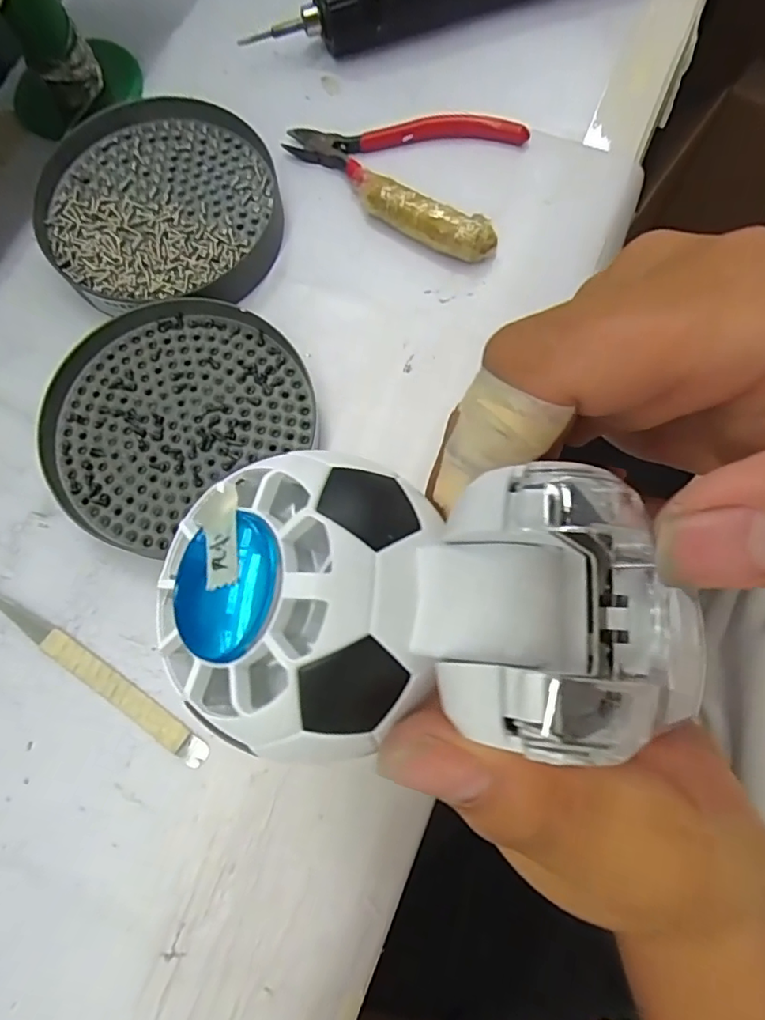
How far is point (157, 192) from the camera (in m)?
0.262
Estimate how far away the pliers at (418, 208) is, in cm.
27.5
